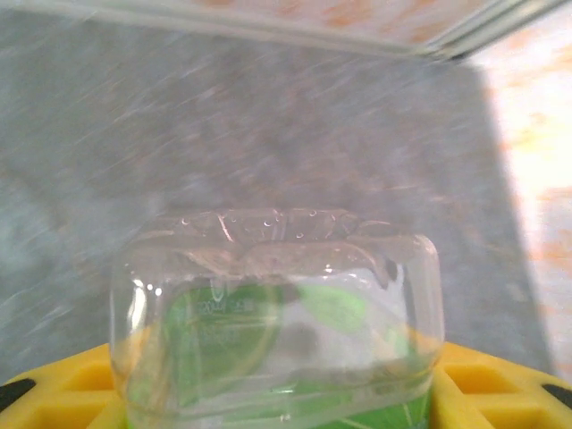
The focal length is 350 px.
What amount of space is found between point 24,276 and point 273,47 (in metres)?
0.214

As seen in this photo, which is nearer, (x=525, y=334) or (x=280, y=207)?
(x=280, y=207)

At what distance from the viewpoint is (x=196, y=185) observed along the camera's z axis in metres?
0.211

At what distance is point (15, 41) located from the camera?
17.1 centimetres

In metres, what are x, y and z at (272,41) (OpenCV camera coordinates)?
(-0.007, -0.129, 0.260)

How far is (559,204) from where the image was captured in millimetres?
411

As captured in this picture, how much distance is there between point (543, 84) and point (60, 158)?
19.30 inches

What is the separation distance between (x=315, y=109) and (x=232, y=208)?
10.9 centimetres

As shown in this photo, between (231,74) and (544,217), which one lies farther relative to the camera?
(544,217)

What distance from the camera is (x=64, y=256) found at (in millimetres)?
168

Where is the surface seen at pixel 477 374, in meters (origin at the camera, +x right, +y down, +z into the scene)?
(0.038, 0.031, 0.067)

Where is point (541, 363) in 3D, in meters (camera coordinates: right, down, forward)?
(0.303, 0.173, 0.407)

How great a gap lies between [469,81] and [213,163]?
0.356 m

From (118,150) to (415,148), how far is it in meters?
0.263

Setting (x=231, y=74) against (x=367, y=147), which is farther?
(x=367, y=147)

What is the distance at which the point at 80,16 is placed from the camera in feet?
0.623

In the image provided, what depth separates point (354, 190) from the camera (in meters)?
0.282

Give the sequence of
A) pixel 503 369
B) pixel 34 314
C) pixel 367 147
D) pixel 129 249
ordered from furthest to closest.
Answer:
pixel 367 147 → pixel 129 249 → pixel 34 314 → pixel 503 369

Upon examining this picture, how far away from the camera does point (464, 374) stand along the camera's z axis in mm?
69

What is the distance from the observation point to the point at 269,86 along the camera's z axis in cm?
25.2

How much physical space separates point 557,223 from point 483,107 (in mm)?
164

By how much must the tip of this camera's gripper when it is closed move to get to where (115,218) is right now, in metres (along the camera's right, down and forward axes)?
(-0.088, -0.033, 0.090)

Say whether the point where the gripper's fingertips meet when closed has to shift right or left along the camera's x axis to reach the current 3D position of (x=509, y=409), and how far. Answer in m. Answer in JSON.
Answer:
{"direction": "right", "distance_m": 0.036}

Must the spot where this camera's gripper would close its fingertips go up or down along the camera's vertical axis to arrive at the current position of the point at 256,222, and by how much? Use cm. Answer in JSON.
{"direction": "up", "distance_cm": 3.0}

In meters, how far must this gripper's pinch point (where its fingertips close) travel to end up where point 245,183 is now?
0.148

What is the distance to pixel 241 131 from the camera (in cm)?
23.3

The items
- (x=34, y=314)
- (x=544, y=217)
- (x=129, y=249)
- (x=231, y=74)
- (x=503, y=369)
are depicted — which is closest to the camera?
(x=503, y=369)
